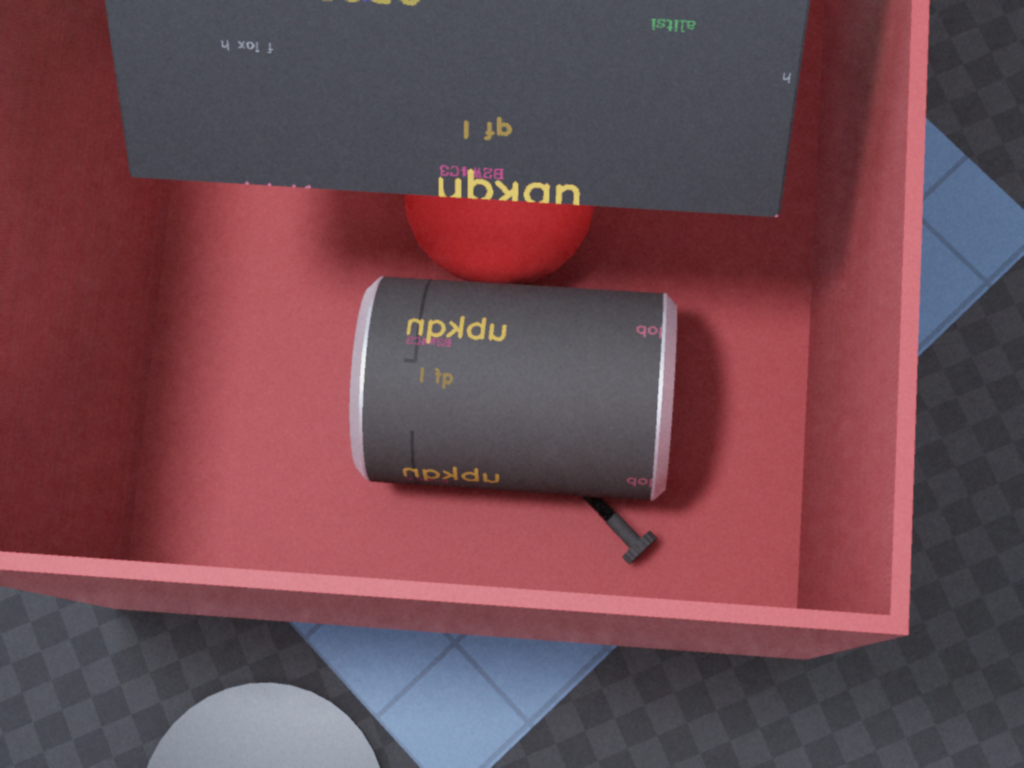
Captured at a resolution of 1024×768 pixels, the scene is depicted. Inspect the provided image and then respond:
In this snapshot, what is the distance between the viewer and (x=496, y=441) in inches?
23.21

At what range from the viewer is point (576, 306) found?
597 mm

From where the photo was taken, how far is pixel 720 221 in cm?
66.7

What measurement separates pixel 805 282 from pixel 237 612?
0.246 meters

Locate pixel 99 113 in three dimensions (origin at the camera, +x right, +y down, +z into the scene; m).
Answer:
(-0.140, -0.091, 0.586)

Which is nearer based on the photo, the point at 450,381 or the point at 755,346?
the point at 450,381

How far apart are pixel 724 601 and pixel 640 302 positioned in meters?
0.121

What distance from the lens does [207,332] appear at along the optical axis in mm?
669

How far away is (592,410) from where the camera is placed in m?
0.583

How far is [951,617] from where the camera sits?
638 millimetres

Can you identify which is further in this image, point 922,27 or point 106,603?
point 106,603

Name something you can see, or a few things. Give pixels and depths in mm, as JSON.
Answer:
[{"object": "bolt", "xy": [622, 529], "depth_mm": 637}]

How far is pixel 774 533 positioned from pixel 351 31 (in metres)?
0.274

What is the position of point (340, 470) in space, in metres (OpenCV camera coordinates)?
(-0.065, 0.033, 0.657)

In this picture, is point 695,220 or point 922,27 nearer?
point 922,27

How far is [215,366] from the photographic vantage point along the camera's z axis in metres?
0.667

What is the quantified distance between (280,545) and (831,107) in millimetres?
261

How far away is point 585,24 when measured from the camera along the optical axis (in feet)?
1.493
